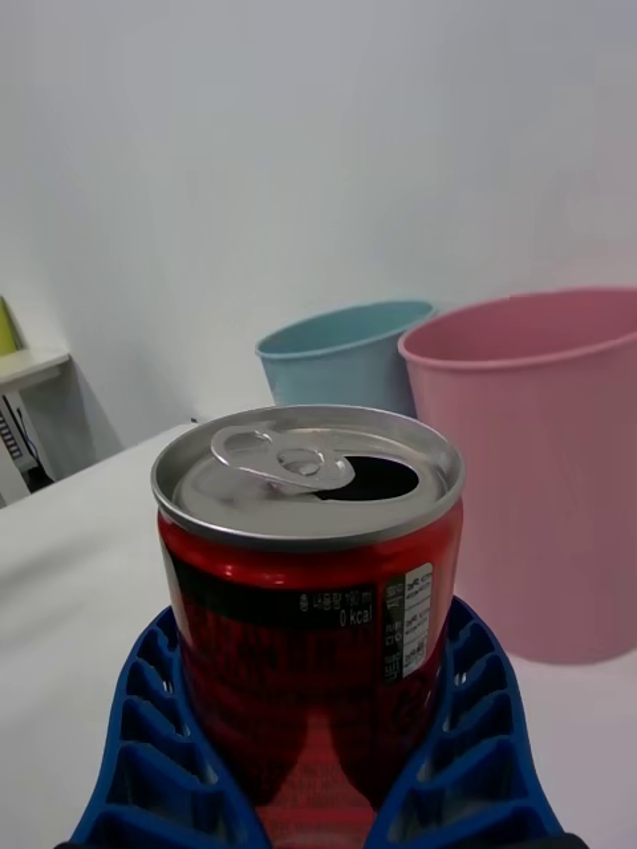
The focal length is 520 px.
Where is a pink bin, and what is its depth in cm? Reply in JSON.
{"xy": [544, 417], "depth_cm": 28.0}
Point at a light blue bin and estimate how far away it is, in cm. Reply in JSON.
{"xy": [352, 354], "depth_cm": 38.8}
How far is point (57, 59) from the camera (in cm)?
86.7
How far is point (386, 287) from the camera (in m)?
0.533
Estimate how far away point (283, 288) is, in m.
0.663
